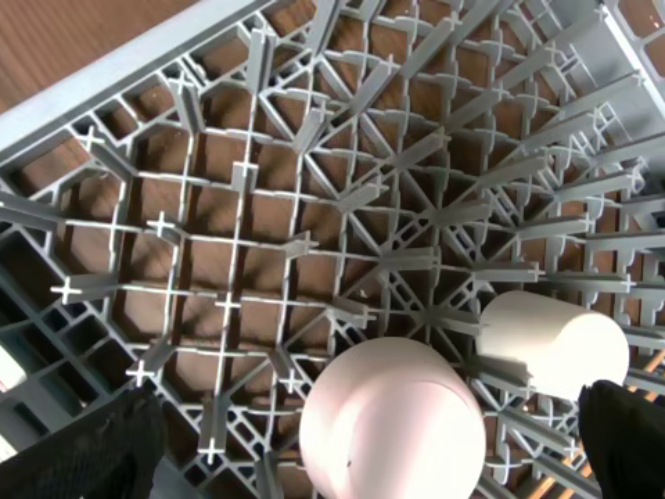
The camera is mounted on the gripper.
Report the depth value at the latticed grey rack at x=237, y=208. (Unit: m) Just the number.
0.325
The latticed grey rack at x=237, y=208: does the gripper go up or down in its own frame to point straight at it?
down
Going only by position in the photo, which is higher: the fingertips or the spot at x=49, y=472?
the fingertips
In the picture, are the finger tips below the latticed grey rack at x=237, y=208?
yes
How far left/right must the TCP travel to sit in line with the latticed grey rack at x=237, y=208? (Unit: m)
left: 0.092
